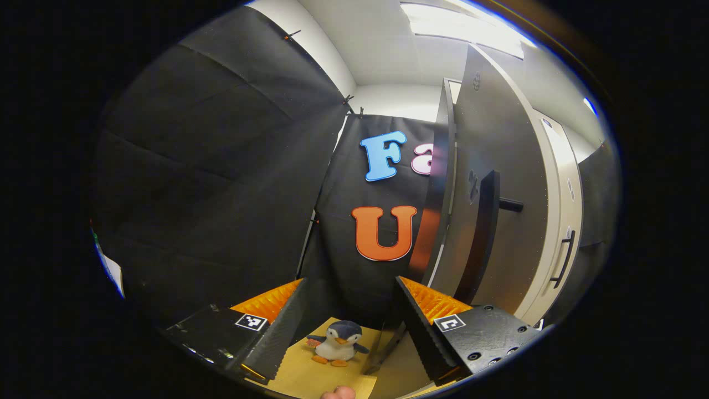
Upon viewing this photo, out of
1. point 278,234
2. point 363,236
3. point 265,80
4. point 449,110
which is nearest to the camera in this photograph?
point 449,110

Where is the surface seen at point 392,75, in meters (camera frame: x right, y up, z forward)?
(0.489, 1.798, 1.631)

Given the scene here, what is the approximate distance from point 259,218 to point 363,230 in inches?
19.58

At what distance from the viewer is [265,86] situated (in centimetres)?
45.9

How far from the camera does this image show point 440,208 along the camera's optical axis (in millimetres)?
314

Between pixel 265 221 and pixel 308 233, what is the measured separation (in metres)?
0.32

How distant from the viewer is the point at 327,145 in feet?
3.05

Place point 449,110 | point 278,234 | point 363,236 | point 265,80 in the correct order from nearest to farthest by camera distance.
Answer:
point 449,110
point 265,80
point 278,234
point 363,236

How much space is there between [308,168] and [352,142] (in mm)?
406

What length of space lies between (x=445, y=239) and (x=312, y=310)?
91.3cm

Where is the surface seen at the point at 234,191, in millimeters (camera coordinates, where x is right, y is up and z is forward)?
(-388, 41, 482)

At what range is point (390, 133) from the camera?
100.5 centimetres

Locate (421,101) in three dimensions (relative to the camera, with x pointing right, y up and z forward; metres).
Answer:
(0.786, 1.331, 1.626)

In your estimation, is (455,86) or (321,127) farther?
(321,127)

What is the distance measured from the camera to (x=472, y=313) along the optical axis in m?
0.06

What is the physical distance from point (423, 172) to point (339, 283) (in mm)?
795

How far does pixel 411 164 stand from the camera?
918mm

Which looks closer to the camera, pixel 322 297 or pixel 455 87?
pixel 455 87

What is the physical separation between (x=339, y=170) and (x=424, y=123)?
2.114 feet

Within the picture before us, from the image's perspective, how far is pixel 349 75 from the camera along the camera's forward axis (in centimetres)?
173.7

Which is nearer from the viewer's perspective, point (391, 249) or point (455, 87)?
point (455, 87)

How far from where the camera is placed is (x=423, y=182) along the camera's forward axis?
2.865 feet

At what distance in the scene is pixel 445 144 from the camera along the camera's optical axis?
1.192 feet
